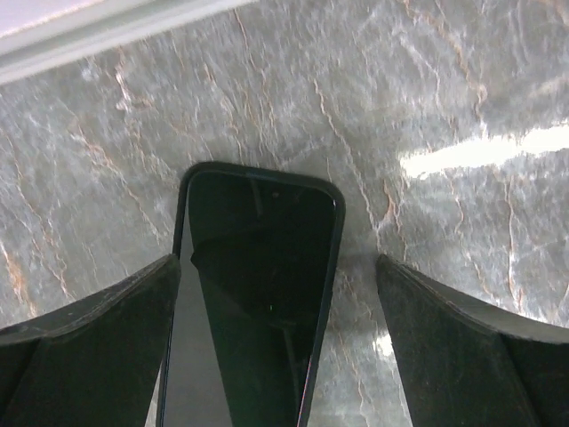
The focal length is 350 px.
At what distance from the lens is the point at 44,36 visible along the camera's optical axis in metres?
0.178

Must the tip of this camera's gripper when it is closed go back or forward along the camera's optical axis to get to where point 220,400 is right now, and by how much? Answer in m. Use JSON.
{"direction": "forward", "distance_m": 0.019}

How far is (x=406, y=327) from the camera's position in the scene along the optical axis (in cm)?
11.4

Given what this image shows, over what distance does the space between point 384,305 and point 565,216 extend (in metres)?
0.078

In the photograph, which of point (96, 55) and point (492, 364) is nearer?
point (492, 364)

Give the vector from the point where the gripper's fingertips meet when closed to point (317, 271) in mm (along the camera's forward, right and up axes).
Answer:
(2, 17, -4)

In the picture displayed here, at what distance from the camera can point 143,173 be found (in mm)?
175

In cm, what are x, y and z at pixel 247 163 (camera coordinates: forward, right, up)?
(16.1, -1.6, 2.4)

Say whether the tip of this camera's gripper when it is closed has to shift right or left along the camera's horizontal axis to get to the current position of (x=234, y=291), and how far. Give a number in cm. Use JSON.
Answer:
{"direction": "left", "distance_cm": 2.0}

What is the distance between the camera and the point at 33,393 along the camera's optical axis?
0.062m

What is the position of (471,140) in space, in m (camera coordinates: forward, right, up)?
(0.138, 0.076, 0.030)

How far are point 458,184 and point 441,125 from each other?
0.025m

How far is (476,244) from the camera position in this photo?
14.2 cm

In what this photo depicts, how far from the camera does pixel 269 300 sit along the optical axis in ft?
0.515

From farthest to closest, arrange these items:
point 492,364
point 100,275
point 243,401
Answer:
point 100,275 → point 243,401 → point 492,364

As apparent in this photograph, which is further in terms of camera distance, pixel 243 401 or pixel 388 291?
pixel 243 401

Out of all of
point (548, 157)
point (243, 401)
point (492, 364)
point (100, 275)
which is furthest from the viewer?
point (100, 275)

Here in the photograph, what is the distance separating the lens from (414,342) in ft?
0.352

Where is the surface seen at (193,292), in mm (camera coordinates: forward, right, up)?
(164, -42, -37)

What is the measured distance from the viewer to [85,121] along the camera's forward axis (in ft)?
0.587

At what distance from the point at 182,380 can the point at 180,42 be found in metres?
0.164

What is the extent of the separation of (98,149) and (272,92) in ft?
0.317

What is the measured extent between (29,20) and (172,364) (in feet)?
0.621

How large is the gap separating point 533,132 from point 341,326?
0.366ft

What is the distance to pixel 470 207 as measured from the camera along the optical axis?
0.141 meters

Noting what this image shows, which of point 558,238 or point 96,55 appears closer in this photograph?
point 558,238

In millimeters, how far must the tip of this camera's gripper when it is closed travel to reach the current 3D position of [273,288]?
14
